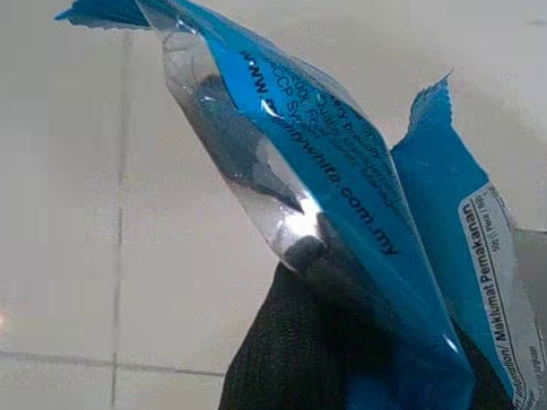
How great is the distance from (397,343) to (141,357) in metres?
0.63

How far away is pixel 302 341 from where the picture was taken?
62 millimetres

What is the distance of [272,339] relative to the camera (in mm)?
63

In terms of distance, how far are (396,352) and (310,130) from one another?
38 mm

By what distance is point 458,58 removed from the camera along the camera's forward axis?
0.55 meters

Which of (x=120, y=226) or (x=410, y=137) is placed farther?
(x=120, y=226)

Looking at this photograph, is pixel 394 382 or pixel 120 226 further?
pixel 120 226

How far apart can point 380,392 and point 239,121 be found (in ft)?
0.16

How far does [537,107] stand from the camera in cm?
53.2

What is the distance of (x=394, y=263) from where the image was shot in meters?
0.06

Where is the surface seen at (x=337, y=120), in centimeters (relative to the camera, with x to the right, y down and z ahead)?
(1.1, -1.5, 8.2)

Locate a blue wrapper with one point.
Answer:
(391, 294)

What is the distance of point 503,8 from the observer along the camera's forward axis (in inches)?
21.24

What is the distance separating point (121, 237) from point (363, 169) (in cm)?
60.3

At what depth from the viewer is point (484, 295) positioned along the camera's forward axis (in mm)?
99

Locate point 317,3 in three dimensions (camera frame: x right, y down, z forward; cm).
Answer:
(5.5, -25.1, 57.7)

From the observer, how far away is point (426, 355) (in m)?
0.06

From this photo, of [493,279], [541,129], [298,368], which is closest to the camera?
[298,368]
